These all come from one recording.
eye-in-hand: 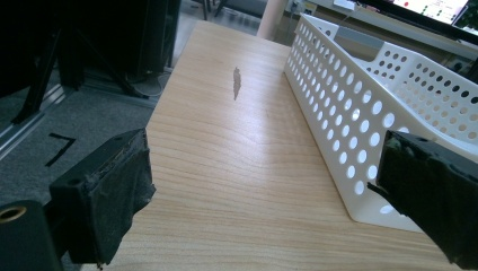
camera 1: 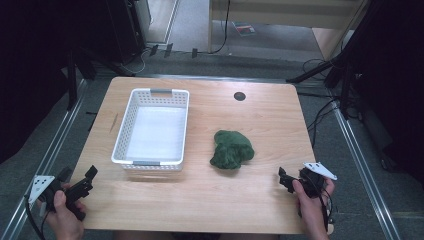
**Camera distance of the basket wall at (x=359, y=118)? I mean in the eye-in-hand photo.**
0.179 meters.

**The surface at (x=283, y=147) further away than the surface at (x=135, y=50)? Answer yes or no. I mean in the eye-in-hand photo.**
No.

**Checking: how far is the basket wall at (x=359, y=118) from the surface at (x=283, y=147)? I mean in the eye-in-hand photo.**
0.067 meters.

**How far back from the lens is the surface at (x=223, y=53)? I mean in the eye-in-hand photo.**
0.362 meters.

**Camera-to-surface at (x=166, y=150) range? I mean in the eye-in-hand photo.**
0.173 meters.

